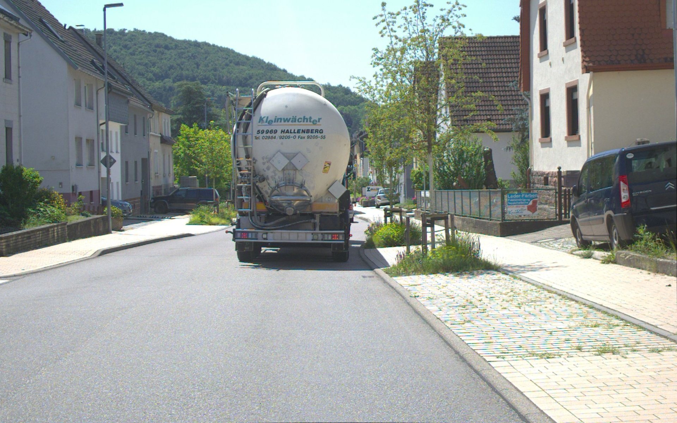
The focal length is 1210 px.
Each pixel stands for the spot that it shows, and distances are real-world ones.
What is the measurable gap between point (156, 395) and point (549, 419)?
2.86 meters

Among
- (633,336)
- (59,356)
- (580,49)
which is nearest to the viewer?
(59,356)

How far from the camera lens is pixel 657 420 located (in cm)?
767

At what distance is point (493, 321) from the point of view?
13.6m

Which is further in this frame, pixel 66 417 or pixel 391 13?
pixel 391 13

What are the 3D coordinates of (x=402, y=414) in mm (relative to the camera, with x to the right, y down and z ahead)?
(451, 1404, 8238)

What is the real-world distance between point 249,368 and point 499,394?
236 cm

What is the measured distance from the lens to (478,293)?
17.1 m

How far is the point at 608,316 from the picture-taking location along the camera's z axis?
13637 millimetres

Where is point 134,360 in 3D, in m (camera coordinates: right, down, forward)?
(-1.79, 1.35, 10.72)

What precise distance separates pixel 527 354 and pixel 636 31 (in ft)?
77.8

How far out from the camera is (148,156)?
245ft

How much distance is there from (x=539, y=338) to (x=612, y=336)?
707 mm

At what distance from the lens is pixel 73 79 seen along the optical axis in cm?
5329

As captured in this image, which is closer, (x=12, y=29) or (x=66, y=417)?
(x=66, y=417)

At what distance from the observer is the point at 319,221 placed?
81.0 ft

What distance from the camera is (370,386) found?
9283 mm

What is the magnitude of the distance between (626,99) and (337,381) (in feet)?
82.5

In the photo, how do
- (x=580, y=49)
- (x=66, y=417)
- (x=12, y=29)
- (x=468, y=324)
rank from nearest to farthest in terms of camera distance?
1. (x=66, y=417)
2. (x=468, y=324)
3. (x=580, y=49)
4. (x=12, y=29)

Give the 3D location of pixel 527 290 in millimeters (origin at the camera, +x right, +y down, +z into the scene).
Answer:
(2730, 1179, 17252)

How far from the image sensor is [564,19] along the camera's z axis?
3785 centimetres

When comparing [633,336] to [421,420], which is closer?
[421,420]

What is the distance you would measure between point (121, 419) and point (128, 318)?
20.8 ft
